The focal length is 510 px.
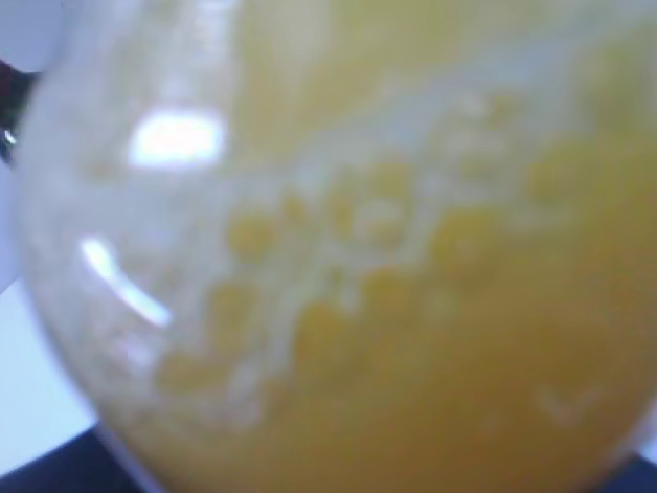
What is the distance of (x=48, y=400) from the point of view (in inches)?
15.08

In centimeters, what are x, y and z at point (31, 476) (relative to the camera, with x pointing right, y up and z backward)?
(-3.7, -2.9, -6.5)

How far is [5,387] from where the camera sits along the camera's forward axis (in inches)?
16.17

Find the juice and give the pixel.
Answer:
(360,311)

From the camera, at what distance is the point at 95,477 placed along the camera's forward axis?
65 millimetres

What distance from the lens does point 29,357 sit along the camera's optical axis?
41.3cm

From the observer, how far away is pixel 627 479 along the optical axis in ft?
0.220

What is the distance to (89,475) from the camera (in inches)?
2.59

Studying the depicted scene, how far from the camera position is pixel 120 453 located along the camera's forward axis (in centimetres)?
7.5

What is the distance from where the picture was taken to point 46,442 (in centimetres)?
36.6
